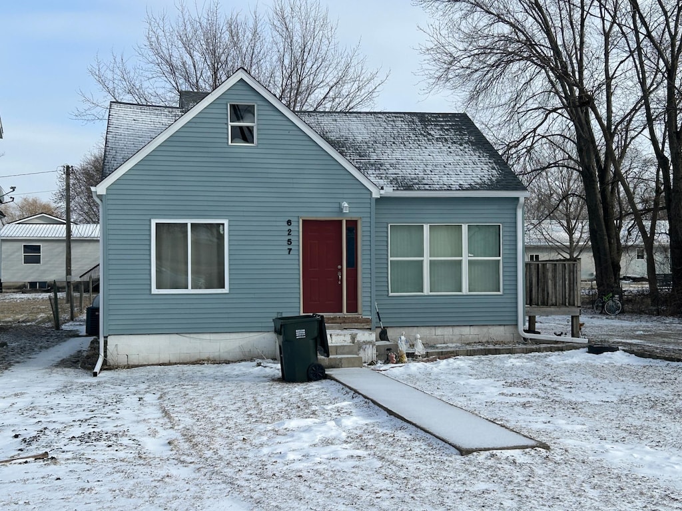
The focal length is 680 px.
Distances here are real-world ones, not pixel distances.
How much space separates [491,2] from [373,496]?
20.7 m

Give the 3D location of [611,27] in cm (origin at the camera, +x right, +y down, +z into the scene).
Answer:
(963, -814, 2425)

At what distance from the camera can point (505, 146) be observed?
2430 centimetres

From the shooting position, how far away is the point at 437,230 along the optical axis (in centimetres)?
1471

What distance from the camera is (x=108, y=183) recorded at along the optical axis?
12570 mm

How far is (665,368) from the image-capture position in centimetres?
1184

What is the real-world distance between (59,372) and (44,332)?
296 inches

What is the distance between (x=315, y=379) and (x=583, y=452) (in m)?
5.07

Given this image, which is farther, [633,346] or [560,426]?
[633,346]

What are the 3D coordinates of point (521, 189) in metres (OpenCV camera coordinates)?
(3.88, -1.43, 14.63)

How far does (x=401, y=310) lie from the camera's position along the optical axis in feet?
47.4

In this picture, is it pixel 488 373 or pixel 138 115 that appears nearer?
pixel 488 373

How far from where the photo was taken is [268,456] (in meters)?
6.57

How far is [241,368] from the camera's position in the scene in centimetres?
1236

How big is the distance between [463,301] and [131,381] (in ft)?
23.2

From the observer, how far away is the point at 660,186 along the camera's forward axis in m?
26.1

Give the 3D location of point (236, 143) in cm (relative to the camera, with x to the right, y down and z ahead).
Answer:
(-204, -218, 1320)

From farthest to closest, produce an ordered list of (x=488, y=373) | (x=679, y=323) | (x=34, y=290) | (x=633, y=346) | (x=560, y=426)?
(x=34, y=290), (x=679, y=323), (x=633, y=346), (x=488, y=373), (x=560, y=426)

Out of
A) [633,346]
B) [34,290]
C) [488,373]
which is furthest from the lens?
[34,290]

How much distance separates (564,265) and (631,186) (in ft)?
90.3

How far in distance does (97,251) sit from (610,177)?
96.6ft

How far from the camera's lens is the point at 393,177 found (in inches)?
573

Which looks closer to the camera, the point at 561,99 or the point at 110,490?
the point at 110,490
